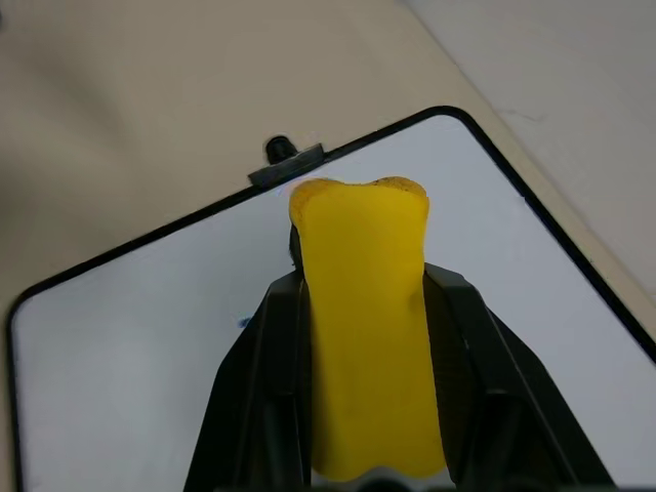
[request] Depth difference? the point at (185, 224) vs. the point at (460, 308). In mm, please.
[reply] 74 mm
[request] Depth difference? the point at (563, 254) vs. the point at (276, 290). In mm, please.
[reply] 48 mm
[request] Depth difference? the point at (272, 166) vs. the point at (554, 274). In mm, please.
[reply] 25 mm
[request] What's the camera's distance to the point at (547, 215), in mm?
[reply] 142 mm
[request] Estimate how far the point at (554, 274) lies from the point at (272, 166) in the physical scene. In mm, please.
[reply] 106 mm
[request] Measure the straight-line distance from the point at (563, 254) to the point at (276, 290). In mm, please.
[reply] 103 mm
